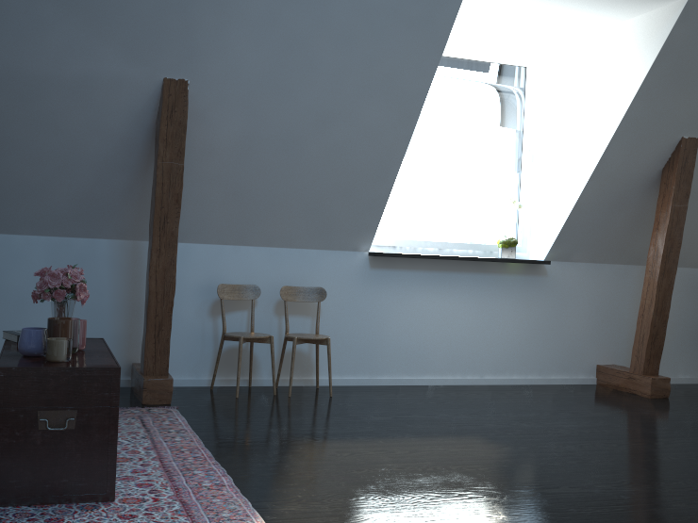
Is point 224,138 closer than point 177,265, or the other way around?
point 224,138

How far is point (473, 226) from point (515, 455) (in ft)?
61.8

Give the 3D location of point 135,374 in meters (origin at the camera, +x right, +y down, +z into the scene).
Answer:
(-1.32, 0.70, 5.12)

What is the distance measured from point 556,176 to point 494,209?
54.5 ft

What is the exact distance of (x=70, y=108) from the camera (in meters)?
4.64

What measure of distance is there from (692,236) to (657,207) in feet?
2.55

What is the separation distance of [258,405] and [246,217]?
126 cm

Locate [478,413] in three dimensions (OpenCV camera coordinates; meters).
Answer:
(0.79, 0.93, 5.13)

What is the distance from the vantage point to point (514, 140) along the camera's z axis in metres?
22.9

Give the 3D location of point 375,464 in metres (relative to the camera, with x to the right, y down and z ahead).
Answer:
(0.12, 0.91, 3.76)

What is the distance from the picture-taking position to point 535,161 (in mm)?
6611

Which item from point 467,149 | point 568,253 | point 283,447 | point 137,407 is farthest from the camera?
point 467,149

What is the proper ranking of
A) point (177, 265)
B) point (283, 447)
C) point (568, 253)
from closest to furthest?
1. point (283, 447)
2. point (177, 265)
3. point (568, 253)

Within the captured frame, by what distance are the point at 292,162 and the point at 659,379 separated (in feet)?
10.1

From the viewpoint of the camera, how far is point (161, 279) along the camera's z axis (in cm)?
485

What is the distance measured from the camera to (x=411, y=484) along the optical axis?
3.45 metres

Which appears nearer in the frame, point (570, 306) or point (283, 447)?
point (283, 447)

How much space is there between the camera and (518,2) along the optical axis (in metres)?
5.35

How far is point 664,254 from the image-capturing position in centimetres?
602

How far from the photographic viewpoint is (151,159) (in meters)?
4.99

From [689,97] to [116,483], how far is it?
4.46 metres

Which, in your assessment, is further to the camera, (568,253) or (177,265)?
(568,253)

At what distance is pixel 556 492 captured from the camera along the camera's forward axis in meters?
3.47
